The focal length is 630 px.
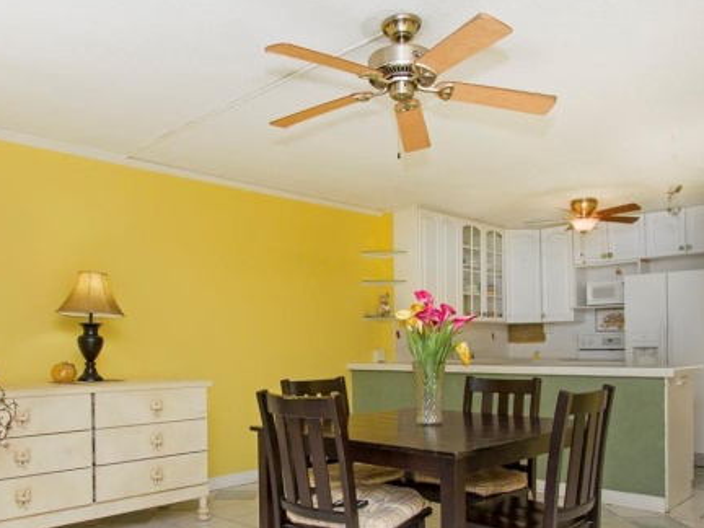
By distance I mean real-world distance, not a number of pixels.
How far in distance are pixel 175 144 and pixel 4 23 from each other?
1.53 m

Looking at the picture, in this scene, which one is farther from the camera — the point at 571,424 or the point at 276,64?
the point at 276,64

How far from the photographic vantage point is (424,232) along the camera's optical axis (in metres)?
5.83

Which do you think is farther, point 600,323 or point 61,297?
point 600,323

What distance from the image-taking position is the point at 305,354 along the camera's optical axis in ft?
17.3

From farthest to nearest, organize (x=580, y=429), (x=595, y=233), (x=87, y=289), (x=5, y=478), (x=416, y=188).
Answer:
(x=595, y=233) → (x=416, y=188) → (x=87, y=289) → (x=5, y=478) → (x=580, y=429)

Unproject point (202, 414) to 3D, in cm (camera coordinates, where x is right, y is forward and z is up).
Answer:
(-95, 392, -97)

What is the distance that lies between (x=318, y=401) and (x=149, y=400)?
76.7 inches

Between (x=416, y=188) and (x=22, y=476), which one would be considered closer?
(x=22, y=476)

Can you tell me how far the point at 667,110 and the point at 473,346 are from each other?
3472 mm

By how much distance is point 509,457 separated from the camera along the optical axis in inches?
89.4

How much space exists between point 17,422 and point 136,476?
0.76m

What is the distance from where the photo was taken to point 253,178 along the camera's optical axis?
4866mm

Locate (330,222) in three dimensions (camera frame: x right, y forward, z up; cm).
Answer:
(-20, 564, 34)

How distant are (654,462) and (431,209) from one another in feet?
9.46

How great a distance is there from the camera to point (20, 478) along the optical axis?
10.2 feet

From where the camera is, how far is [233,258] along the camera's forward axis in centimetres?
487

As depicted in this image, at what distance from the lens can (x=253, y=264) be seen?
5.00 metres

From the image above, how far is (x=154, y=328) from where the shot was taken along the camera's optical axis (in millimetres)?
4320

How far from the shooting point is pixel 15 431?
3115mm

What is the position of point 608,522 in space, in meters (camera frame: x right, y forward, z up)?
(1.56, 3.72, -1.58)

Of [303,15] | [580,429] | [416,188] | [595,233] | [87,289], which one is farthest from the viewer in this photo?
[595,233]

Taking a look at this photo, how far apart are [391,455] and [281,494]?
0.49 m
